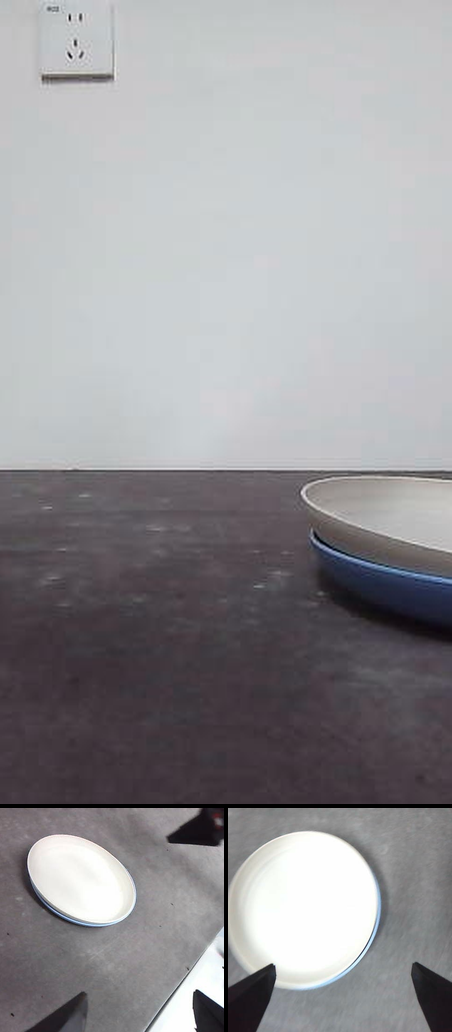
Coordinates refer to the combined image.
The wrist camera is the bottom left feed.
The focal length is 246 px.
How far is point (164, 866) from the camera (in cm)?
64.0
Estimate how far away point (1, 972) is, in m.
0.35
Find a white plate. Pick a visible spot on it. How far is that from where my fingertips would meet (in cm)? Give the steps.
Where the fingertips would meet: pixel (143, 998), depth ≈ 12.3 cm
White plate: pixel (80, 878), depth ≈ 49.0 cm
Forward = object depth - fingertip depth = 49.0 - 12.3 = 36.7 cm
Right of the fingertips ≈ -12.2 cm
Down from the fingertips ≈ -14.9 cm
Distance = sqrt(forward^2 + right^2 + down^2) = sqrt(36.7^2 + (-12.2)^2 + (-14.9)^2) = 41.4 cm
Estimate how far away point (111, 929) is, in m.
0.47
